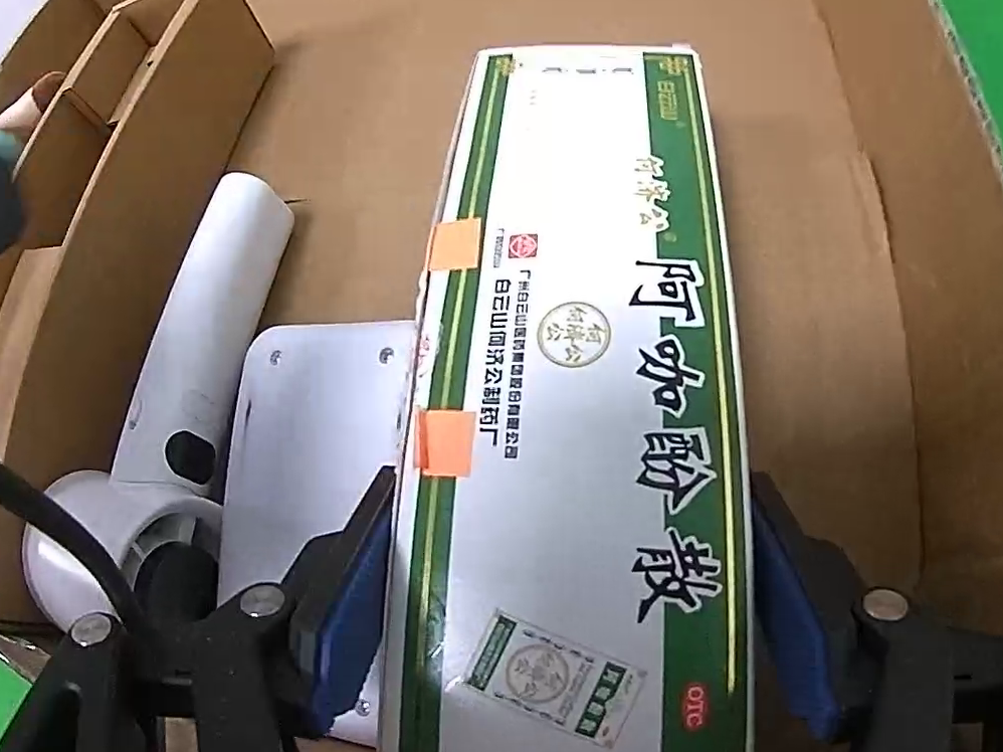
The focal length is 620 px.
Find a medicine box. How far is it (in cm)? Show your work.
Position in the image: (579, 425)
Edges: (405, 439), (746, 441)
Apparent span = sqrt((746 - 405)^2 + (441 - 439)^2) = 341 px
Physical span ≈ 6.0 cm
Depth = focal length * physical span / apparent span = 620 * 6.0 / 341 = 10.9 cm
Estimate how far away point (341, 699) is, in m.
0.071
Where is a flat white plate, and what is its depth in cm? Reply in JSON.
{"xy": [318, 415], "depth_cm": 12.9}
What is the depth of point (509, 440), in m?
0.103
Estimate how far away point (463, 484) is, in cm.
10.1
